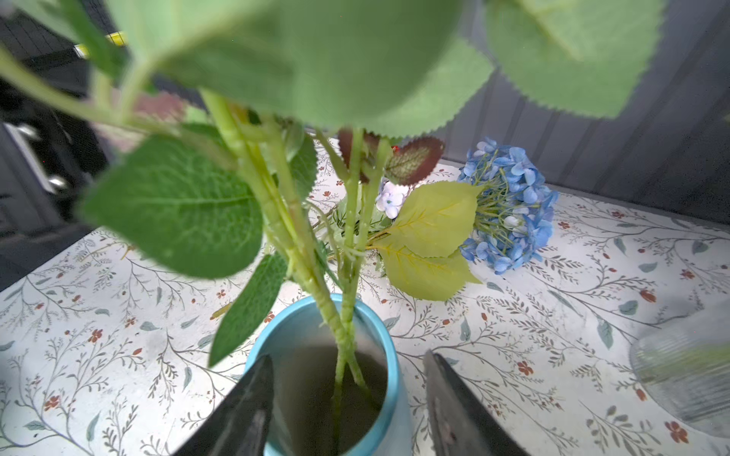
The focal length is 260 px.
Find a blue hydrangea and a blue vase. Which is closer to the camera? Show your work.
Blue hydrangea: pixel (513, 224), depth ≈ 35.9 cm
Blue vase: pixel (295, 331), depth ≈ 14.4 cm
Comparison: 14.4 < 35.9
Closer: blue vase
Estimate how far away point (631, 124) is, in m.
0.396
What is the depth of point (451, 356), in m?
0.309
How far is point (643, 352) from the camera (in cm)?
27.5
